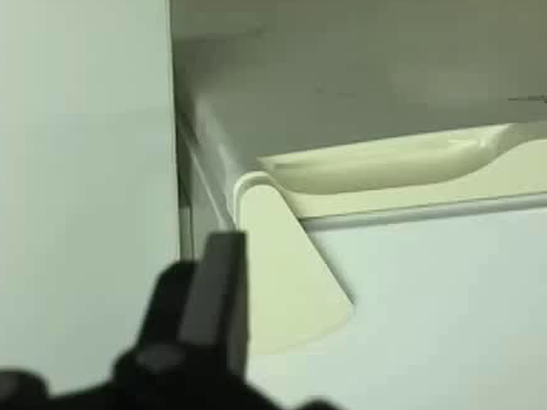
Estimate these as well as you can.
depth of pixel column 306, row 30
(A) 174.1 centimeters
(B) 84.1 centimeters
B
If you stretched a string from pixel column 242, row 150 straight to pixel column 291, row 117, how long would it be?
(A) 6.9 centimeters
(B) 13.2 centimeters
A
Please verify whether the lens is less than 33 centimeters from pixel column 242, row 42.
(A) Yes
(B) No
B
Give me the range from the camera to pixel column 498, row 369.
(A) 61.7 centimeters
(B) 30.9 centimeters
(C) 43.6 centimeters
A
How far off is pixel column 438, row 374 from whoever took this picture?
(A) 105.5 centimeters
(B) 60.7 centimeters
B
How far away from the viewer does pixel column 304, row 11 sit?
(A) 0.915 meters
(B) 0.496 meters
A
